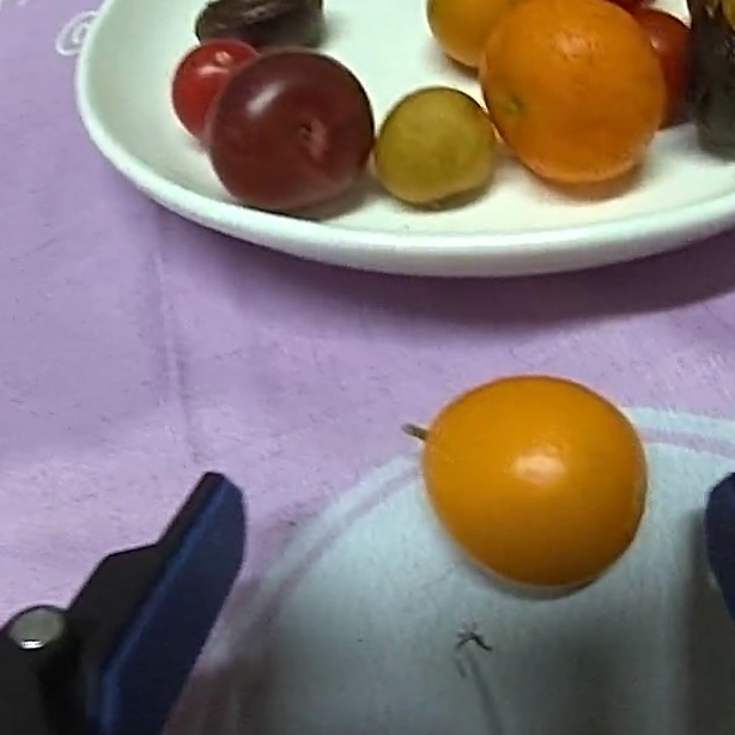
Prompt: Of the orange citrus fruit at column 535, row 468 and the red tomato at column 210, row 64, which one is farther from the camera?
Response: the red tomato

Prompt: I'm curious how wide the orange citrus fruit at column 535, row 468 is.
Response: 3.6 centimetres

